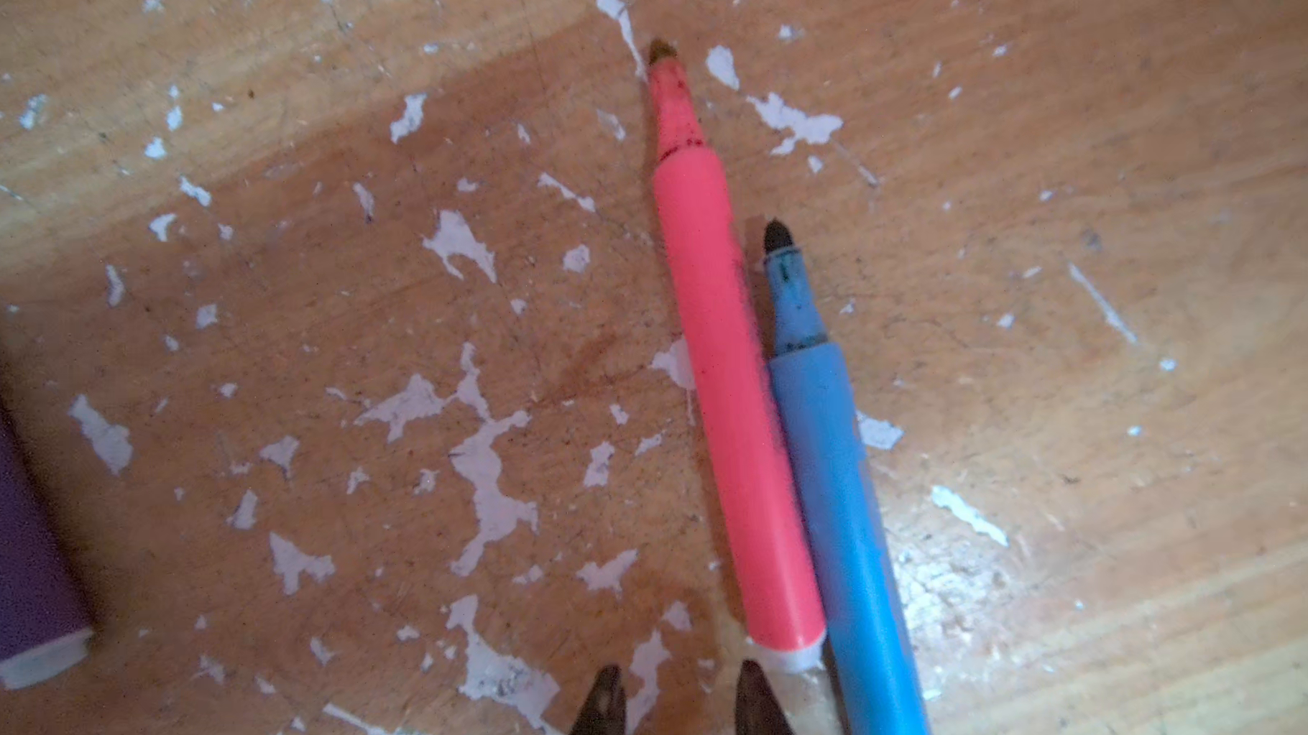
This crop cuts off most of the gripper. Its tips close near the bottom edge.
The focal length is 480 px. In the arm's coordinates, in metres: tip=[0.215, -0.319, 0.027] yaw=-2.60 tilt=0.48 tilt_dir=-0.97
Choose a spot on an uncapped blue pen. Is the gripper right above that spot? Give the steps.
Uncapped blue pen: at (848, 559)
Going straight down, the gripper lands at: (666, 656)
Error right in the image ≈ 0.036 m
Error up in the image ≈ 0.025 m
Image right, in the arm's axes = (cos(yaw), sin(yaw)) = (cos(-2.60), sin(-2.60)) = (-0.857, -0.516)
Image up, in the arm's axes = (-sin(yaw), cos(yaw)) = (0.516, -0.857)
Move = error right × image right + error up × image up = 0.036 × (-0.857, -0.516) + 0.025 × (0.516, -0.857) = (-0.018, -0.040) m
Goal = tip + move = (0.215, -0.319) + (-0.018, -0.040) = (0.197, -0.359) m
Distance to move = √((-0.018)² + (-0.040)²) = 0.044 m
Lined up (within 0.02 m)? 0.044 ≥ 0.02, so no
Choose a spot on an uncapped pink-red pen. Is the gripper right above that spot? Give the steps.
Uncapped pink-red pen: at (729, 389)
Going straight down, the gripper lands at: (666, 656)
Error right in the image ≈ 0.014 m
Error up in the image ≈ 0.056 m
Image right, in the arm's axes = (cos(yaw), sin(yaw)) = (cos(-2.60), sin(-2.60)) = (-0.857, -0.516)
Image up, in the arm's axes = (-sin(yaw), cos(yaw)) = (0.516, -0.857)
Move = error right × image right + error up × image up = 0.014 × (-0.857, -0.516) + 0.056 × (0.516, -0.857) = (0.017, -0.055) m
Goal = tip + move = (0.215, -0.319) + (0.017, -0.055) = (0.232, -0.374) m
Distance to move = √(0.017² + (-0.055)²) = 0.058 m
Lined up (within 0.02 m)? 0.058 ≥ 0.02, so no
